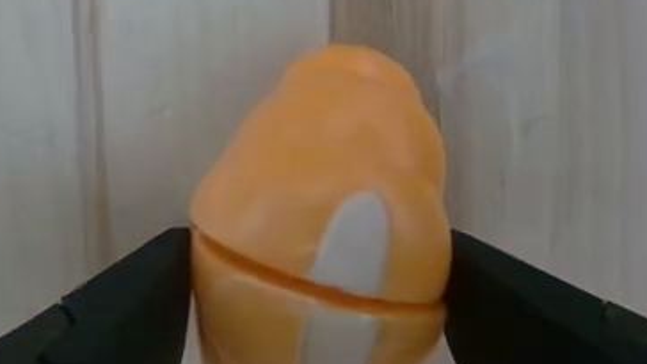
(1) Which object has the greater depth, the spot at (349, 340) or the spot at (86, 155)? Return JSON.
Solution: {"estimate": "spot at (86, 155)"}
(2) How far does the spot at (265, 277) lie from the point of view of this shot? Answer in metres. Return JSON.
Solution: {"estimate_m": 0.084}
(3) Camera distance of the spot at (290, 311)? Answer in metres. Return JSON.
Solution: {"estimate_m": 0.084}
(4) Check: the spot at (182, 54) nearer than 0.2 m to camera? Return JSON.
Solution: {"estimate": true}
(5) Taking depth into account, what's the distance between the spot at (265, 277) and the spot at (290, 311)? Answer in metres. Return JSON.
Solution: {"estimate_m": 0.006}
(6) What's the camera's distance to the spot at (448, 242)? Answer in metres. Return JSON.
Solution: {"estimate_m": 0.097}
